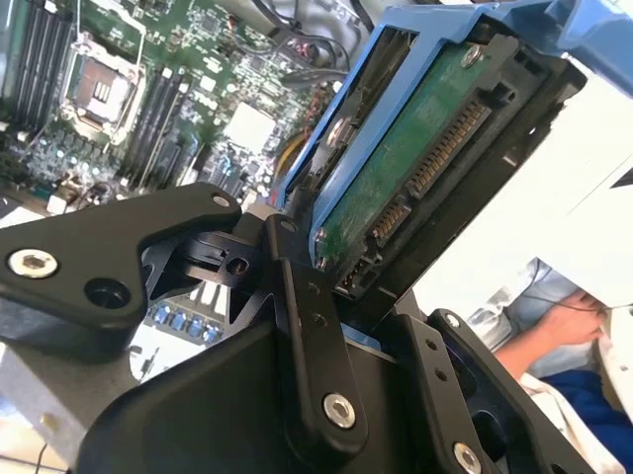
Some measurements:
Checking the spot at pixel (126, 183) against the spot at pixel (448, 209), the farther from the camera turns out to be the spot at pixel (126, 183).
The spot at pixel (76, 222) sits 7.7 centimeters from the camera.
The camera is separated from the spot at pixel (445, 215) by 9.4 centimeters.
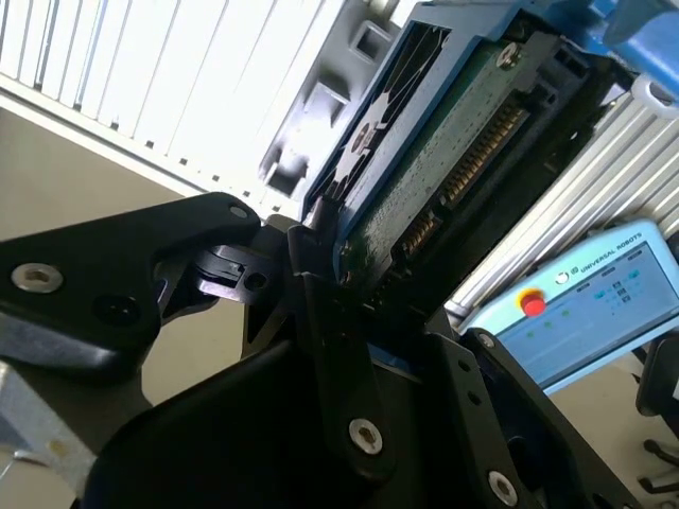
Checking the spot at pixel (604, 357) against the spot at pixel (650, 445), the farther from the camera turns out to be the spot at pixel (650, 445).
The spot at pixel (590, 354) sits 61.3 centimeters from the camera.
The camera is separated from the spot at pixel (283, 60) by 43.1 centimeters.
